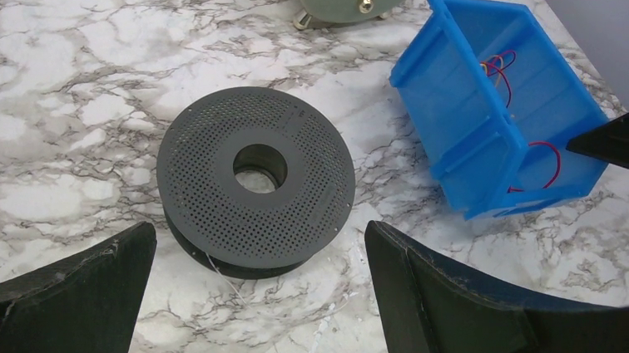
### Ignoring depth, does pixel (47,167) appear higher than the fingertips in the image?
yes

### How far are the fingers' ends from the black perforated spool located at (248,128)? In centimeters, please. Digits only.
24

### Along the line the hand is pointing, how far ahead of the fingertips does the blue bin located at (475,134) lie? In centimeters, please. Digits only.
18

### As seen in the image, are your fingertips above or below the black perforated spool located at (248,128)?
below

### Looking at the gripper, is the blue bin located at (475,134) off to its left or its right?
right

